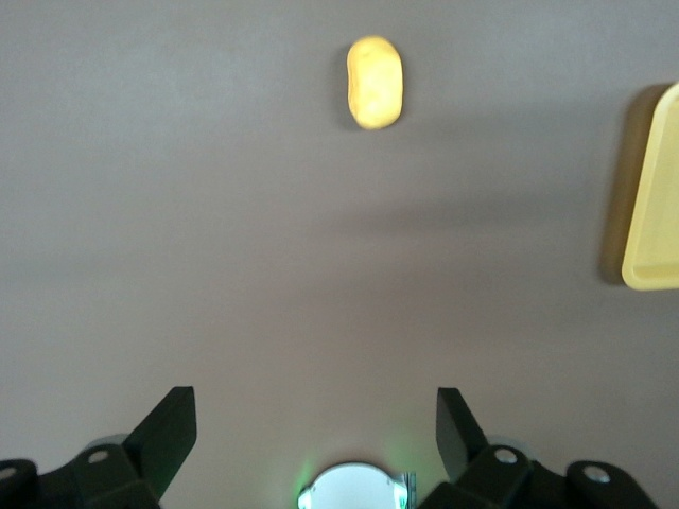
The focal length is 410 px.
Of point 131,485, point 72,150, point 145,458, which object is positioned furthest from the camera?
point 72,150

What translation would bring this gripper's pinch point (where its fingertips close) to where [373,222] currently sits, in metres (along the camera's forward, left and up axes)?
(0.363, -0.050, 0.109)

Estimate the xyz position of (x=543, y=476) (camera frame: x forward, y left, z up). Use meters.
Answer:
(0.104, -0.051, -0.056)

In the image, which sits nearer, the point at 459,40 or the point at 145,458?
the point at 145,458

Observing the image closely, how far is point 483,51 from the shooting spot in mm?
459

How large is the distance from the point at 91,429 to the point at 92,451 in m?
0.670

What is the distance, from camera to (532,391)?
0.629m

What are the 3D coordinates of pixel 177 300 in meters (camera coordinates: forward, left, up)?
(0.563, 0.227, -0.057)

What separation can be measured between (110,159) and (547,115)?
526 mm

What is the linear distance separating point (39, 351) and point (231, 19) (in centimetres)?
52.7

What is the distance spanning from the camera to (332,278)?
55.4cm

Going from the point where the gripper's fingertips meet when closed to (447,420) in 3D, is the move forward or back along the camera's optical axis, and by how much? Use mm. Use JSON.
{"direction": "back", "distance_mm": 30}

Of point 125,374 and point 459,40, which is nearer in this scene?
point 459,40

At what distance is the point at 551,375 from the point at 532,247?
216mm

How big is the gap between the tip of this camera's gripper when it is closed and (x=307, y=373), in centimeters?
46.1

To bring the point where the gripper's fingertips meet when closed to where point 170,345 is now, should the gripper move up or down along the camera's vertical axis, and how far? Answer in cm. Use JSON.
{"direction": "down", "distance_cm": 6.2}

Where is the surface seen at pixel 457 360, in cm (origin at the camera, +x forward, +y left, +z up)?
(60.6, -17.0, -14.9)

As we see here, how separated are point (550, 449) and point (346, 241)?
1.620 ft

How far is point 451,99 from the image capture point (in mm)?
476

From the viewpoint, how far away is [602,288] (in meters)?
0.568

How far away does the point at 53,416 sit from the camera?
2.072 feet

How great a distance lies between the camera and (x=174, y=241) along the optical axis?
532mm

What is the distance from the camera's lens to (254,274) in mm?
551

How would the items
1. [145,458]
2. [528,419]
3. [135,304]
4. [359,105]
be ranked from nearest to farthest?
[145,458] < [359,105] < [135,304] < [528,419]

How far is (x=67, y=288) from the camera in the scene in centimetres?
55.4

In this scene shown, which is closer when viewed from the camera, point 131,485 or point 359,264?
point 131,485

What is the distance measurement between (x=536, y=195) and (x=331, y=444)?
0.484 meters
